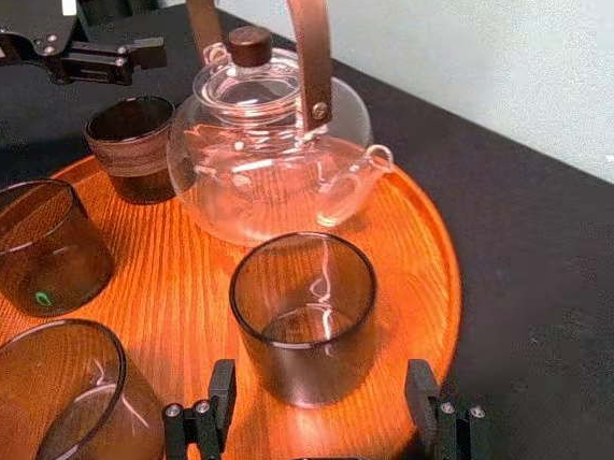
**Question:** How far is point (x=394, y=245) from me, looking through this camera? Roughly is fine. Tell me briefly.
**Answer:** Point (x=394, y=245) lies at roughly 282 millimeters from the camera.

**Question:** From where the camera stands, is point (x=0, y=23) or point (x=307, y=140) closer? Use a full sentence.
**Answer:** In this photo, of point (x=0, y=23) and point (x=307, y=140), the one closer to the camera is point (x=307, y=140).

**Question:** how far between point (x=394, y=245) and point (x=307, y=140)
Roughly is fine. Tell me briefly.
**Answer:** Point (x=394, y=245) and point (x=307, y=140) are 93 millimeters apart.

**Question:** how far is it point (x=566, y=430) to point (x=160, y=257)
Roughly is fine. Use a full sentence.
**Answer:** Taking depth into account, point (x=566, y=430) and point (x=160, y=257) are 255 millimeters apart.

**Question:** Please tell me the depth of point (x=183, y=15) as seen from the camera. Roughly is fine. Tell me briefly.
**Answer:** Point (x=183, y=15) appears at a camera distance of 698 millimeters.

